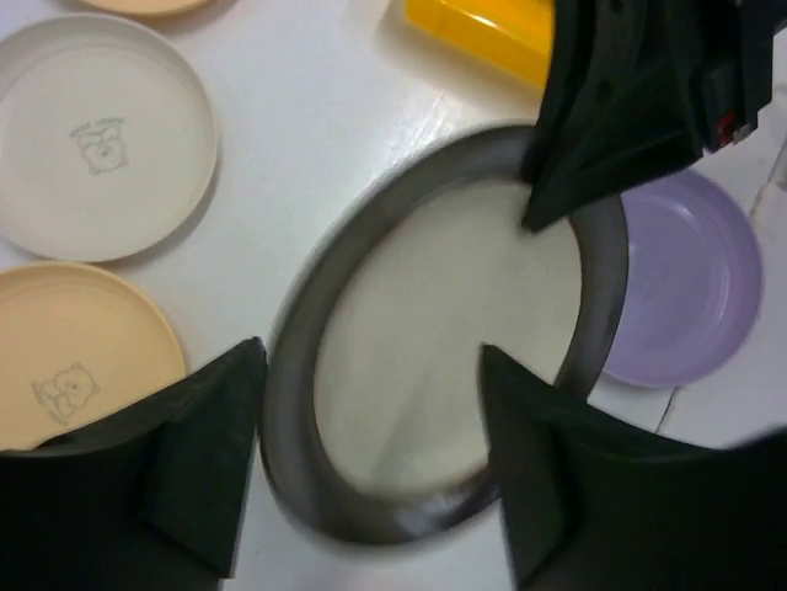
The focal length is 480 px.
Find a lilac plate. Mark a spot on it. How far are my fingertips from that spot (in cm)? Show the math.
Where the fingertips would meet: at (376, 356), depth ~ 14.9 cm
Lilac plate: at (695, 273), depth ~ 44.9 cm
Ahead = object depth - fingertip depth = 44.9 - 14.9 = 30.0 cm
Right of the fingertips ~ 28.6 cm
Down from the fingertips ~ -4.0 cm
Distance = sqrt(ahead**2 + right**2 + down**2) = sqrt(30.0**2 + 28.6**2 + (-4.0)**2) = 41.6 cm
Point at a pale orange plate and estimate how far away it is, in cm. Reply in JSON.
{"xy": [89, 347], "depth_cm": 39.0}
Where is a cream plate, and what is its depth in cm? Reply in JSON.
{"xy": [111, 129], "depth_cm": 40.2}
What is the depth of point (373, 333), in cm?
20.0
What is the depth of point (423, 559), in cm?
40.6
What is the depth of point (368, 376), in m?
0.206
